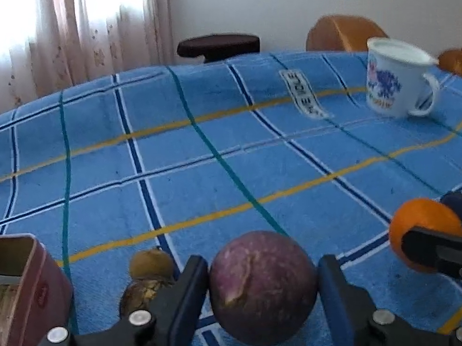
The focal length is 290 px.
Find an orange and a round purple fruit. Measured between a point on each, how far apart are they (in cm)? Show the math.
Orange: at (422, 216), depth ≈ 13.4 cm
Round purple fruit: at (264, 287), depth ≈ 9.8 cm
Offset across the image ≈ 8.6 cm
Depth offset = 13.4 − 9.8 = 3.6 cm
Straight-line distance = √(offset across the image² + depth offset²) = √(8.6² + 3.6²) = 9.3 cm
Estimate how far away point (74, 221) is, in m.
0.204
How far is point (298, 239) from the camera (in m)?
0.197
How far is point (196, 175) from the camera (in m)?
0.254
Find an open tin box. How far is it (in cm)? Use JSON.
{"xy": [35, 259], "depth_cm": 12.1}
